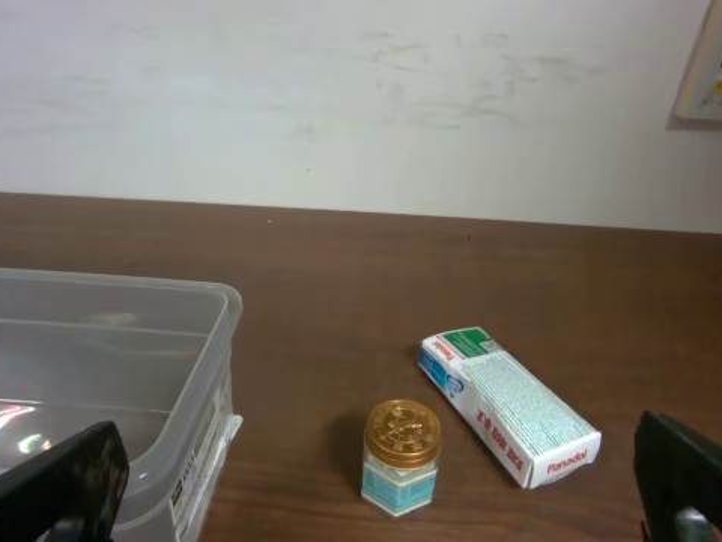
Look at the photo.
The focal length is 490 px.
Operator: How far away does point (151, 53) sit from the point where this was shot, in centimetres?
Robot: 54 centimetres
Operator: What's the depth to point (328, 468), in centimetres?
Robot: 29 centimetres
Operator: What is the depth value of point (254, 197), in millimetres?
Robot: 624 millimetres
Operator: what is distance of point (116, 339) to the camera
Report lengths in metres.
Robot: 0.30 metres
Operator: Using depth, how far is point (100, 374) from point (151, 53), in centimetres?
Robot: 39 centimetres
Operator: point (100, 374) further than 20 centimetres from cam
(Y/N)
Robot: Y
